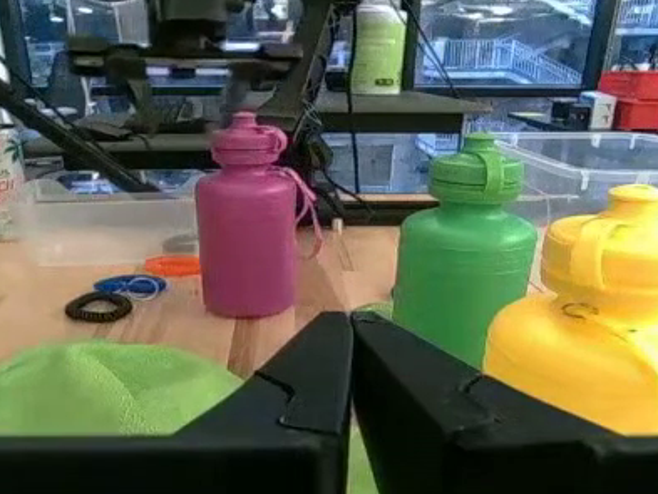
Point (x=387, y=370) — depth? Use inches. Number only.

3.1

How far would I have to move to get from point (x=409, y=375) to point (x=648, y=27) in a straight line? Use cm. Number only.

316.9

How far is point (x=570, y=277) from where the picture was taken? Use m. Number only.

0.184

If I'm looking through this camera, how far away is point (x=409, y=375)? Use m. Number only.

0.075

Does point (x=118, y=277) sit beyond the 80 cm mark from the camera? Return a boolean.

false

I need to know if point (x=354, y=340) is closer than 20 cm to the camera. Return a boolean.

true

